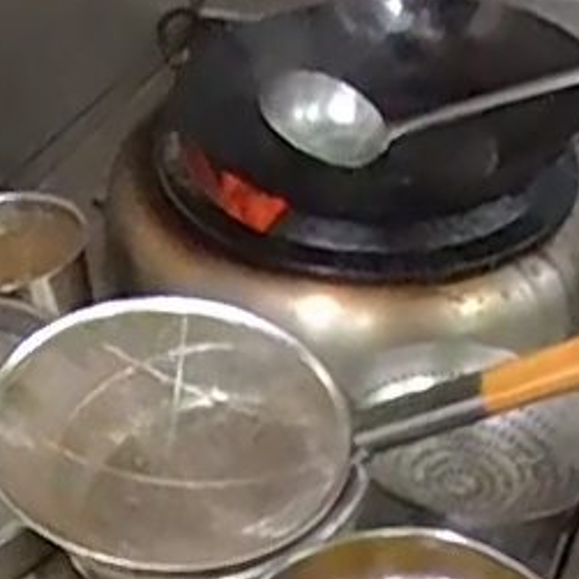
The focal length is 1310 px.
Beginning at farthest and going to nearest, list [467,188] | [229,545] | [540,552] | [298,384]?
[467,188]
[540,552]
[298,384]
[229,545]

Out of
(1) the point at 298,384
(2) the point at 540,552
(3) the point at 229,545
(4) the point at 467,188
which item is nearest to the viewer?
(3) the point at 229,545

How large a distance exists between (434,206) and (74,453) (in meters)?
0.537

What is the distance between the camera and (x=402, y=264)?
1.247 meters

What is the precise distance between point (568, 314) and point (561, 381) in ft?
1.458

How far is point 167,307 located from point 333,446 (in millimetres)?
185

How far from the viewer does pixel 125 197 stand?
4.611 ft

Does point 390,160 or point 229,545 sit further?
point 390,160

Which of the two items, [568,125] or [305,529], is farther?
[568,125]

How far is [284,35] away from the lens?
1.372m

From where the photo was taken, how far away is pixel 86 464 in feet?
3.062

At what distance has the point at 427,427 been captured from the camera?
0.896 m

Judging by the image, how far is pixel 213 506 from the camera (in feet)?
2.989

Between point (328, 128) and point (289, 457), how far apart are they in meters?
0.552

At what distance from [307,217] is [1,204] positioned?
0.323m

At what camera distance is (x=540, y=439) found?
1.152m

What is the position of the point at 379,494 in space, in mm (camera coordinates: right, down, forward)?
(71, 162, 1034)

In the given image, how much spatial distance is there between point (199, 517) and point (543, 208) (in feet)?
1.848

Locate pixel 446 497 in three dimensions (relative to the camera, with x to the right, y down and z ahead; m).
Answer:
(0.137, 0.182, 1.143)

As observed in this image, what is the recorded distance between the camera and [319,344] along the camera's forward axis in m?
1.286

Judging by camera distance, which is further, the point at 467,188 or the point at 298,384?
the point at 467,188

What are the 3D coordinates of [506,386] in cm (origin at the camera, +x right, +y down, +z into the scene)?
(14.3, 6.4, 86.1)

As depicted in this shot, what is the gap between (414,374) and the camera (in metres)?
1.186
